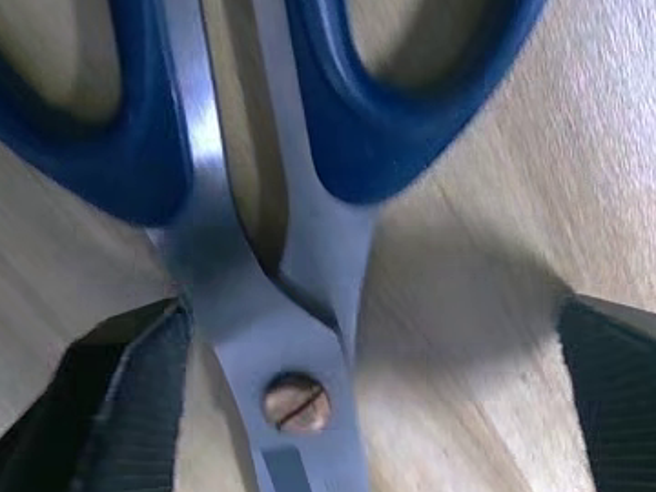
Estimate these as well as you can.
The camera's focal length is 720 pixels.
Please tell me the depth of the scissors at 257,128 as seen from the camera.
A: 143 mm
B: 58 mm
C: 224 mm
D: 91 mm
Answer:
D
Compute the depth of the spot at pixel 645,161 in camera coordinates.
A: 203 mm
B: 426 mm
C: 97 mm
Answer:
C
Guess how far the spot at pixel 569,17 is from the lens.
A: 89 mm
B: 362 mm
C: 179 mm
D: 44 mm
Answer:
A
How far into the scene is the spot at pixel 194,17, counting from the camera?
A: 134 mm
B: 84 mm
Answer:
B
